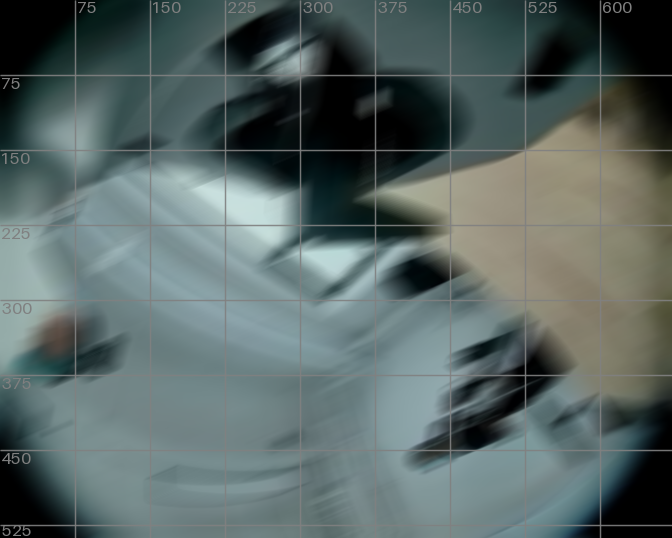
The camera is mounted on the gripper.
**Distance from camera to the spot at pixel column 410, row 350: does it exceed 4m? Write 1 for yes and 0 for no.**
0

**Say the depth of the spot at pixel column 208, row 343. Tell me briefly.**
Roughly 1.41m.

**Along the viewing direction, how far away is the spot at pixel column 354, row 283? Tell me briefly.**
Around 1.98m.

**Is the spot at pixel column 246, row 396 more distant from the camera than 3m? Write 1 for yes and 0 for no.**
0

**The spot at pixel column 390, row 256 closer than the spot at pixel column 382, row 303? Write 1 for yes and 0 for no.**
1

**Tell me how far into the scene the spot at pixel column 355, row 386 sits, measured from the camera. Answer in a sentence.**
I'd estimate 2.26m.

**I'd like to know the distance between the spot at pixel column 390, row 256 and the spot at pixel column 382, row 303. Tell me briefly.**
0.66m

